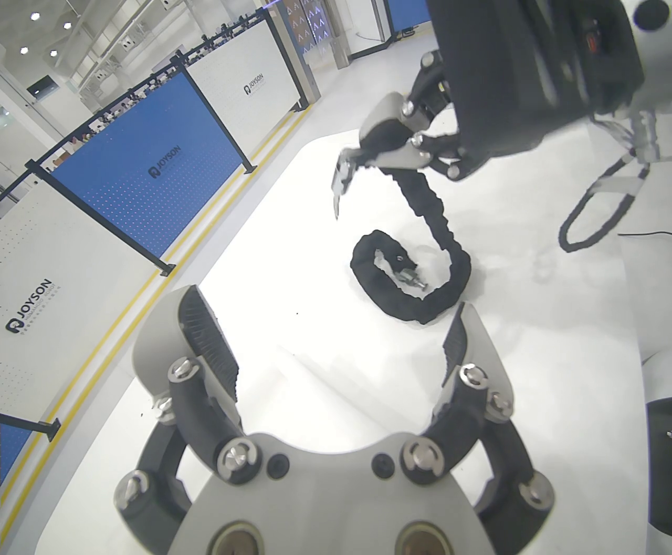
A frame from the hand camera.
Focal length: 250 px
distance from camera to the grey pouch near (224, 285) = not in frame
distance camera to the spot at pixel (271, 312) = 0.353 metres
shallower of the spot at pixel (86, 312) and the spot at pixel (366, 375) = the spot at pixel (366, 375)
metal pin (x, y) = (411, 278)
